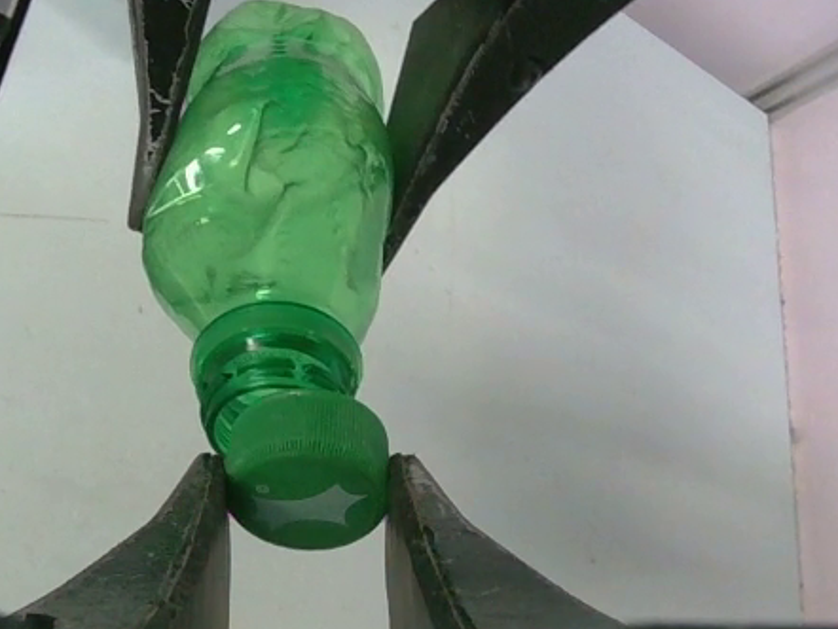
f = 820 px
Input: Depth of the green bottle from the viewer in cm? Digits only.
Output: 16.6
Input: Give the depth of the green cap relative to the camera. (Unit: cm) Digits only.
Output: 12.8
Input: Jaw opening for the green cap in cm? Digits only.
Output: 2.5
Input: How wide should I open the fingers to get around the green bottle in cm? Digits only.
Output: 5.0
